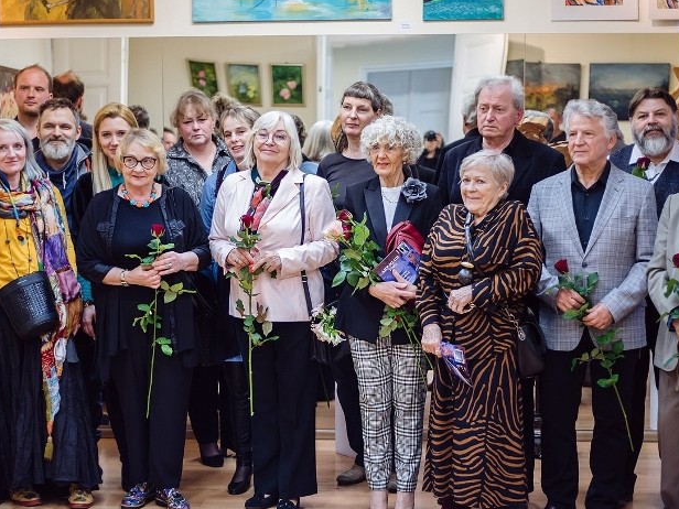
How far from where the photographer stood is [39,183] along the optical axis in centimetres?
442

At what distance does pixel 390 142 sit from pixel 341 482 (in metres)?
1.62

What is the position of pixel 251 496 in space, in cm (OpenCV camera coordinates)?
(-38, 104, 455)

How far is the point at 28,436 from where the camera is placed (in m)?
4.35

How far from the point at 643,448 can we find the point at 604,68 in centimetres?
190

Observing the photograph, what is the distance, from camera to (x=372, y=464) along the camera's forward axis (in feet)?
13.7

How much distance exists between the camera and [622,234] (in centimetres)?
394

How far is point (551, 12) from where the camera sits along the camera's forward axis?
5.23 meters

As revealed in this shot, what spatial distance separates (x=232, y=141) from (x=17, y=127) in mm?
977

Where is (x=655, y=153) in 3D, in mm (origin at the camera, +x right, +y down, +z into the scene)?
(1308, -417, 4416)

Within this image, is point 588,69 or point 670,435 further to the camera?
point 588,69

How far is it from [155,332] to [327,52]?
179cm

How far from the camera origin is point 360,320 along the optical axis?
404 cm

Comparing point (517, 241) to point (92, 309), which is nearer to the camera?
point (517, 241)

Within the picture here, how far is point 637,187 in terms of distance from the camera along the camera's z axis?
3967 millimetres

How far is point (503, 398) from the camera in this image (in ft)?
12.7

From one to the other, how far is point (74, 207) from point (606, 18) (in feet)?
8.90

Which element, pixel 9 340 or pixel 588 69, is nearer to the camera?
pixel 9 340

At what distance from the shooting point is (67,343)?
442 centimetres

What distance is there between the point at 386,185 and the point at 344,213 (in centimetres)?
21

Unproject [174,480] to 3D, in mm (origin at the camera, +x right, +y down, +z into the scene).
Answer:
(-682, 938, 4365)
